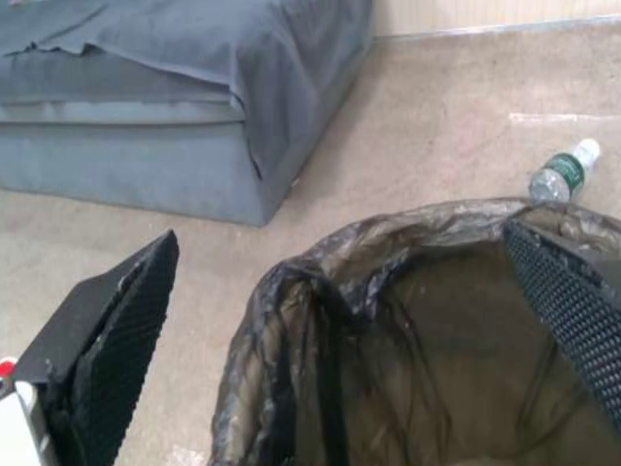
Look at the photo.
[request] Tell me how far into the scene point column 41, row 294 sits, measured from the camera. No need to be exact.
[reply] Depth: 0.77 m.
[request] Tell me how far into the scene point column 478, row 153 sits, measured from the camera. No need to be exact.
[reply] Depth: 0.79 m.
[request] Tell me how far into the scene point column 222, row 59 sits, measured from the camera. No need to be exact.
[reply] Depth: 0.59 m.
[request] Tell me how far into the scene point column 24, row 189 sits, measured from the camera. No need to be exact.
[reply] Depth: 1.12 m.
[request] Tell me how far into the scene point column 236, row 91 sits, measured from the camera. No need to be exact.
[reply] Depth: 0.58 m.
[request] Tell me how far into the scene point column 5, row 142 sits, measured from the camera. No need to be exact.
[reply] Depth: 1.02 m.
